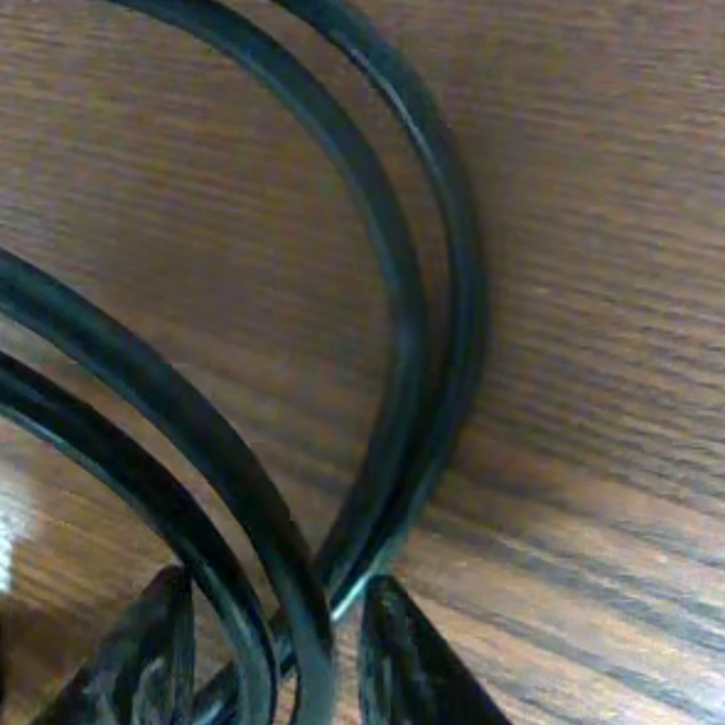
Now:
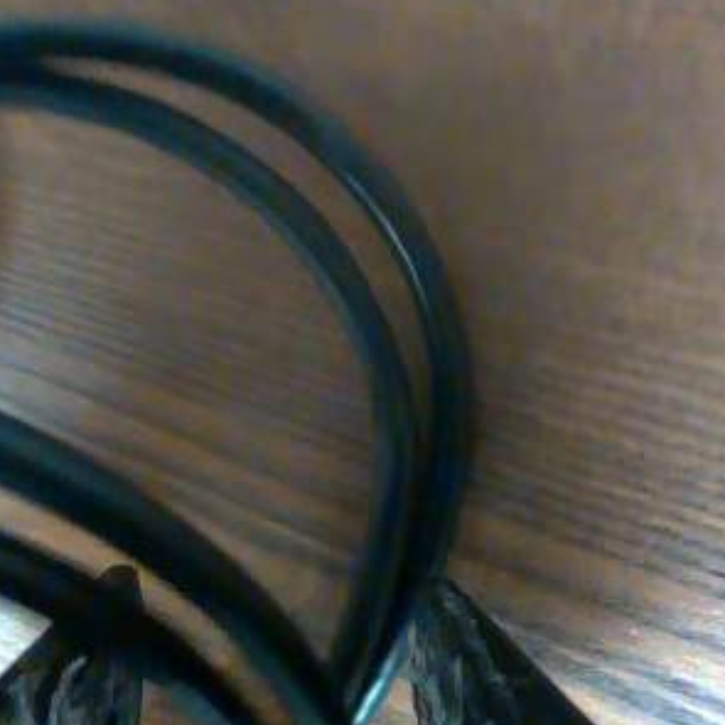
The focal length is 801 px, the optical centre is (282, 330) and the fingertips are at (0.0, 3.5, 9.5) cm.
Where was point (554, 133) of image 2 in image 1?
[595, 84]
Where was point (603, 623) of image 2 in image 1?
[631, 551]
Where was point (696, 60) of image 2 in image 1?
out of view
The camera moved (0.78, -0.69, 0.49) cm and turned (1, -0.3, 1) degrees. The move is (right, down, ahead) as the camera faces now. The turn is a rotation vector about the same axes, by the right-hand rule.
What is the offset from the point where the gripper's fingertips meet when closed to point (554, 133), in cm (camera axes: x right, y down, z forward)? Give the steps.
Same point in image 1: (595, 84)
Lens distortion: small
With the camera's turn undone = (595, 84) rotated by (-1, 0.3, -1) degrees = (594, 93)
Disparity in x = 594 - 554 = 40 px
Pixels from centre = 594 - 282 = 312 px
Depth = (focal length * move right - pixels from centre * move ahead) / disparity = (801 * 0.78 - 312 * 0.49) / 40 = (624.78 - 152.88) / 40 = 471.9 / 40 = 11.8 cm
Right of the camera = (x - centre x) * depth / focal length = (554 - 282) * 11.8 / 801 = 4.0 cm
Down from the camera = (y - centre y) * depth / focal length = (133 - 330) * 11.8 / 801 = -2.9 cm
Offset = (right, down, depth) - fingertips = (4.0, -2.9, 11.8) - (0.0, 3.5, 9.5) = (4.0, -6.4, 2.3) cm
Would the fingertips close on that exact spot? no
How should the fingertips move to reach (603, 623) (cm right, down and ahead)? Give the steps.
Same point in image 1: (631, 551)
Lens distortion: small
With the camera's turn undone = (631, 551) rotated by (-1, 0.3, -1) degrees = (642, 560)
Disparity in y = 560 - 623 = -63 px
Pixels from centre = 560 - 330 = 230 px
Depth = (focal length * move down - pixels from centre * move ahead) / disparity = (801 * (-0.69) - 230 * 0.49) / (-63) = (-552.69 - 112.7) / (-63) = -665.39 / (-63) = 10.6 cm
Right of the camera = (x - centre x) * depth / focal length = (603 - 282) * 10.6 / 801 = 4.2 cm
Down from the camera = (y - centre y) * depth / focal length = (623 - 330) * 10.6 / 801 = 3.9 cm
Offset = (right, down, depth) - fingertips = (4.2, 3.9, 10.6) - (0.0, 3.5, 9.5) = (4.2, 0.4, 1.1) cm
Would the fingertips close on that exact spot? maybe
